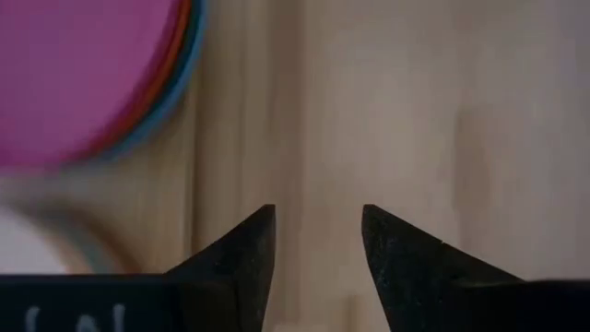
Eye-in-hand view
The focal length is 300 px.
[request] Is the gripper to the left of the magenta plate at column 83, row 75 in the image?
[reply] No.
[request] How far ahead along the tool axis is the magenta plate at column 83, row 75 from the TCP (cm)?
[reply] Around 5.6 cm to go.
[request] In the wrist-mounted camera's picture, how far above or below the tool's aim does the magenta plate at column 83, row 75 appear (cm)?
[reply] Nudge it 4.9 cm up.
